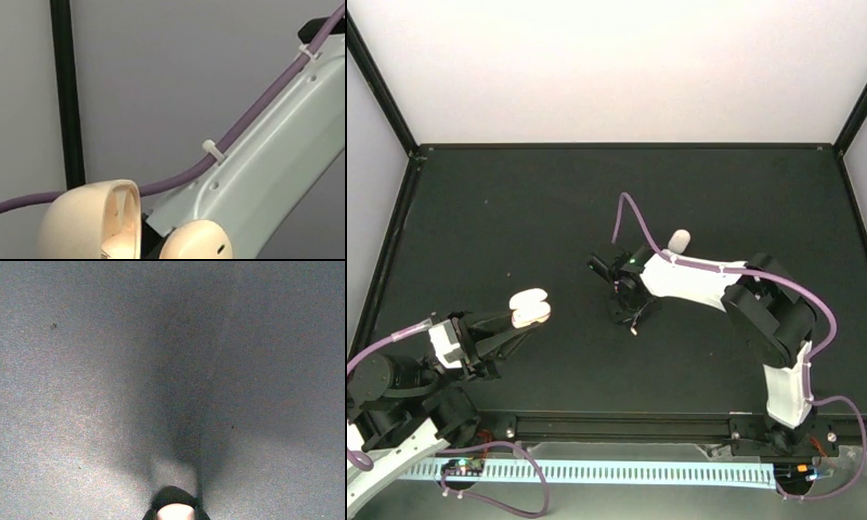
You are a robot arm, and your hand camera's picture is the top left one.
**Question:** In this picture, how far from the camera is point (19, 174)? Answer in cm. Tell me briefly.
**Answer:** From the viewpoint of this photo, point (19, 174) is 96.8 centimetres away.

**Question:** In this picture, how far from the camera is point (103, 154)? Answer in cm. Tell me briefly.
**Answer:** From the viewpoint of this photo, point (103, 154) is 105.9 centimetres away.

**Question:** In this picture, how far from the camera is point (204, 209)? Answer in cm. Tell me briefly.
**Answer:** From the viewpoint of this photo, point (204, 209) is 29.8 centimetres away.

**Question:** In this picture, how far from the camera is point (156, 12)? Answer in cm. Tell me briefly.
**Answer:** From the viewpoint of this photo, point (156, 12) is 94.5 centimetres away.

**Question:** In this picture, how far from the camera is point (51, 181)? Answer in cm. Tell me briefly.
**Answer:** From the viewpoint of this photo, point (51, 181) is 104.0 centimetres away.

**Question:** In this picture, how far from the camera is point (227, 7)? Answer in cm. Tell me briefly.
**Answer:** From the viewpoint of this photo, point (227, 7) is 87.3 centimetres away.

